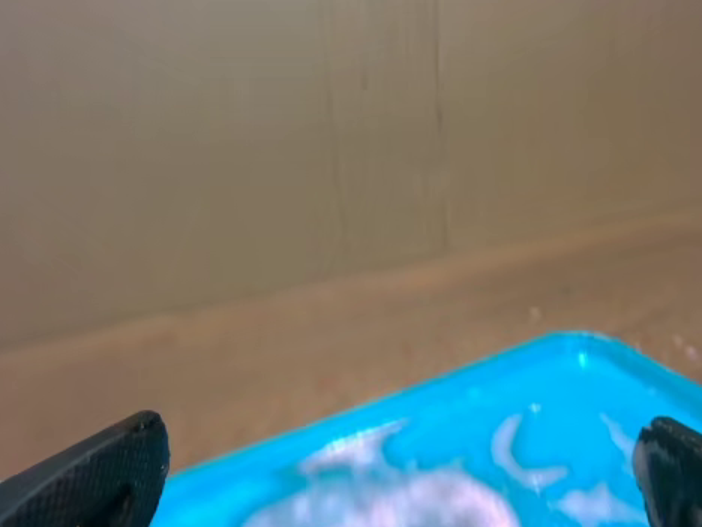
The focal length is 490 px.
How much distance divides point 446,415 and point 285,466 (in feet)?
0.417

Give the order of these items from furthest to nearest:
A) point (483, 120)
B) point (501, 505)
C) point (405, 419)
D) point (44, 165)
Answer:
point (483, 120)
point (44, 165)
point (405, 419)
point (501, 505)

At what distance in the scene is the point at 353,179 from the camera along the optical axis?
631 millimetres

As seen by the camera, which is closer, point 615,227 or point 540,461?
point 540,461

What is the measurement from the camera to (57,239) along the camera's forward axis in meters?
0.573

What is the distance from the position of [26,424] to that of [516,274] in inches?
21.04

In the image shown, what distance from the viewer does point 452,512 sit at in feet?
0.973

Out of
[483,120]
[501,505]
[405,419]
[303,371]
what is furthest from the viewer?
[483,120]

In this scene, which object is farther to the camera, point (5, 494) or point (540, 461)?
point (540, 461)

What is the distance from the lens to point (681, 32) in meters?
0.679

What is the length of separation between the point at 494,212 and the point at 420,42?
254 millimetres

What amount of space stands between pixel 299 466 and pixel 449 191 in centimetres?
43.6

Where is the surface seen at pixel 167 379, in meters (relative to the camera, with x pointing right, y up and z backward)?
(-0.175, -0.112, -0.489)

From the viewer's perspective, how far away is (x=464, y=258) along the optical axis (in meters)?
0.672

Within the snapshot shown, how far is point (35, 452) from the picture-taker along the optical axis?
41.5 cm

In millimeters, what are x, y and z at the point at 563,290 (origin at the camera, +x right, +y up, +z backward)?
(251, -32, -552)

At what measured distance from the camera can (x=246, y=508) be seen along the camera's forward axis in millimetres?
325

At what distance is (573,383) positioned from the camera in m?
0.393

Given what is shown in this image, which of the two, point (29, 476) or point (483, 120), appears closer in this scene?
point (29, 476)

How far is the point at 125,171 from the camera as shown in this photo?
56.6 centimetres

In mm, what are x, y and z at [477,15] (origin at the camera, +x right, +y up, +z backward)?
(161, 314, -601)

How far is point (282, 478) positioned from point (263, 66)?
0.435 metres

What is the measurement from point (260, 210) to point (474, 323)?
0.964 feet
